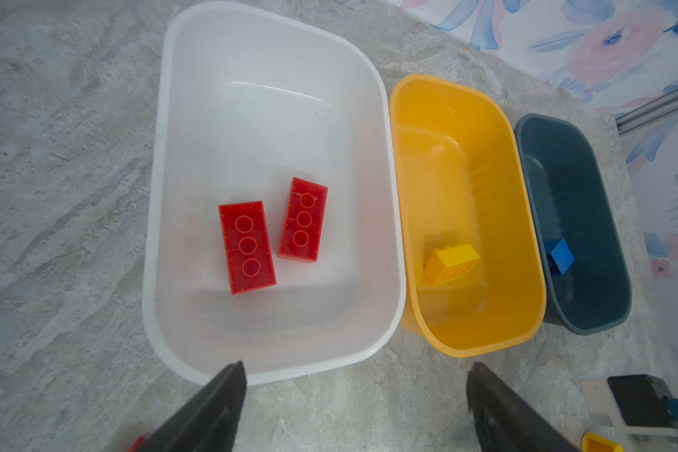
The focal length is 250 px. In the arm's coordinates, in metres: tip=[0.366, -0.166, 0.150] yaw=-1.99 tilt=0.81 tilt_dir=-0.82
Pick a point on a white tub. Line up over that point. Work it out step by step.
White tub: at (156, 196)
Where the gripper would land: (298, 341)
Error right in the picture ≈ -0.091 m
Error up in the picture ≈ 0.081 m
Picture right, in the arm's axes = (cos(yaw), sin(yaw)) = (cos(-1.99), sin(-1.99)) = (-0.407, -0.913)
Picture up, in the arm's axes = (-sin(yaw), cos(yaw)) = (0.913, -0.407)
Move = error right * picture right + error up * picture up = -0.091 * (-0.407, -0.913) + 0.081 * (0.913, -0.407) = (0.111, 0.050) m
Goal = tip + move = (0.366, -0.166) + (0.111, 0.050) = (0.477, -0.116) m
Length of the move = sqrt(0.111^2 + 0.050^2) = 0.122 m
Already lined up (within 0.02 m)? 0.122 >= 0.02, so no
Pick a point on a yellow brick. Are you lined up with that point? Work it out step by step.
Yellow brick: at (452, 262)
Where the gripper would land: (298, 341)
Error right in the picture ≈ 0.146 m
Error up in the picture ≈ 0.062 m
Picture right, in the arm's axes = (cos(yaw), sin(yaw)) = (cos(-1.99), sin(-1.99)) = (-0.407, -0.913)
Picture up, in the arm's axes = (-sin(yaw), cos(yaw)) = (0.913, -0.407)
Move = error right * picture right + error up * picture up = 0.146 * (-0.407, -0.913) + 0.062 * (0.913, -0.407) = (-0.003, -0.159) m
Goal = tip + move = (0.366, -0.166) + (-0.003, -0.159) = (0.363, -0.325) m
Length of the move = sqrt((-0.003)^2 + (-0.159)^2) = 0.159 m
Lined up (within 0.02 m)? 0.159 >= 0.02, so no
